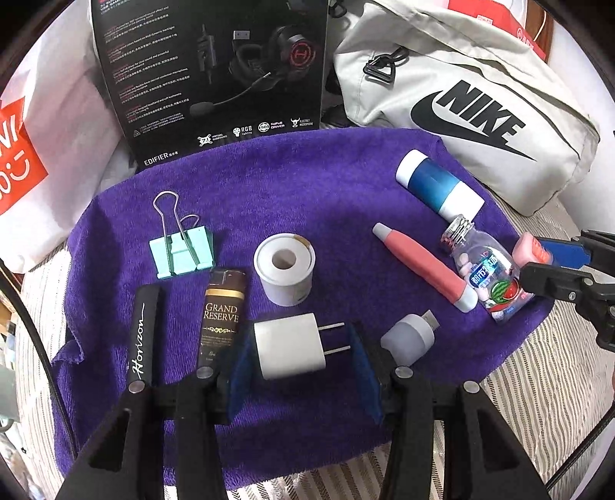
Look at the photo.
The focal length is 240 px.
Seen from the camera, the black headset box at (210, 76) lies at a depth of 5.8 in.
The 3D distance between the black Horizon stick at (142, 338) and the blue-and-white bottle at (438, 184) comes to 9.0 in.
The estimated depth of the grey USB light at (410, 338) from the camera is 4.1 in.
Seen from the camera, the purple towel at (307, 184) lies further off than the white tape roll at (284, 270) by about 2.8 in.
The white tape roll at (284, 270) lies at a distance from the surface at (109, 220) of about 6.3 in.
